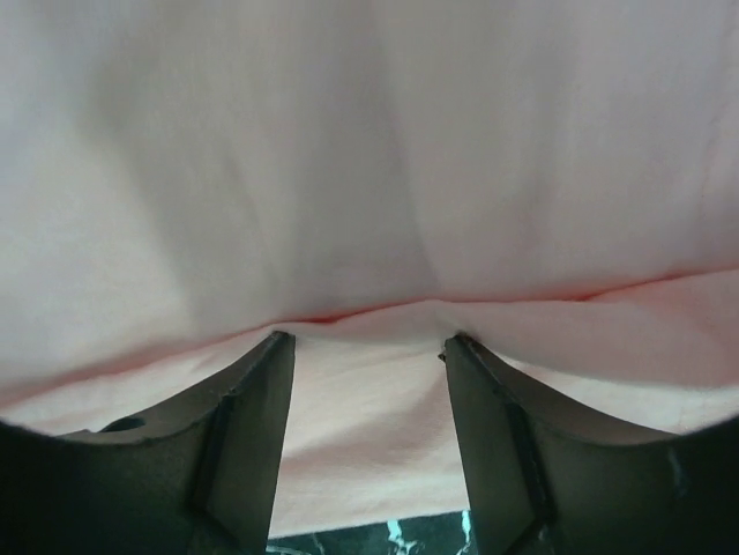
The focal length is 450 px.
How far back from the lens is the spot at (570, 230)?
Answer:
12.8 centimeters
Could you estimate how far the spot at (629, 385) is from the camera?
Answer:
14.8 centimeters
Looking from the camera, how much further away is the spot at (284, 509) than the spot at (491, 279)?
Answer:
5.8 centimeters
